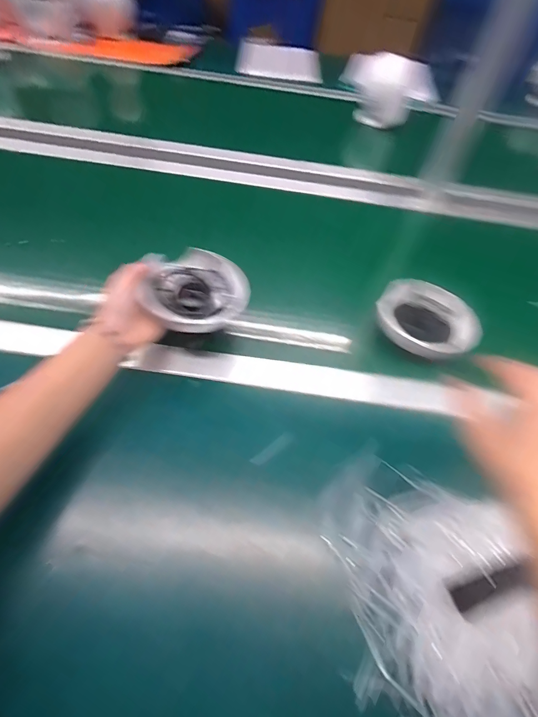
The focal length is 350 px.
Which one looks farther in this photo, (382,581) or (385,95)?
(385,95)

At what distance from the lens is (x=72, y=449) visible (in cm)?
37.3

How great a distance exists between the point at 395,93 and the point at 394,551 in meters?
0.984

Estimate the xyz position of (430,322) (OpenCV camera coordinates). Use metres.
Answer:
(0.224, -0.050, 0.492)

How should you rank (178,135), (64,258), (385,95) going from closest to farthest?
(385,95) < (64,258) < (178,135)

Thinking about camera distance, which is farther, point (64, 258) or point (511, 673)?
point (64, 258)

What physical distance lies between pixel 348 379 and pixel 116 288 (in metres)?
0.298

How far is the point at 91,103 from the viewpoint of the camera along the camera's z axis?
4.035 feet

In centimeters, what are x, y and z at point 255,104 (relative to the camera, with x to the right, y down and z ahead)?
(-5.7, -105.5, 147.6)

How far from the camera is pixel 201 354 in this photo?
460 millimetres

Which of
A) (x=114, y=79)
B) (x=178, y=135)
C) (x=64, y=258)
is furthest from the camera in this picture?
(x=178, y=135)

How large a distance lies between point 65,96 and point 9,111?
18.3cm

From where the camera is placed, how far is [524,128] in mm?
986

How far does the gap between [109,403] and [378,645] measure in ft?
1.104

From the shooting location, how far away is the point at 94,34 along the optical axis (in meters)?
1.058

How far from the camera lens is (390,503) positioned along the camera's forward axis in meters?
0.355

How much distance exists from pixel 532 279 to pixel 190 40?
1.361 meters

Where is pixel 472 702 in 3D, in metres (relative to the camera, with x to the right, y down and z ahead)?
(0.157, 0.266, 0.275)

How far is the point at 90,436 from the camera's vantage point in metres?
0.382

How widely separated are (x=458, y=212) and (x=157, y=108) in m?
1.237

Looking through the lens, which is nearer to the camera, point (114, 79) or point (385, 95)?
point (385, 95)

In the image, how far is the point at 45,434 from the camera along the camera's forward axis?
0.312 meters

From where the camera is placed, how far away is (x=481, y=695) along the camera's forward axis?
0.278 m
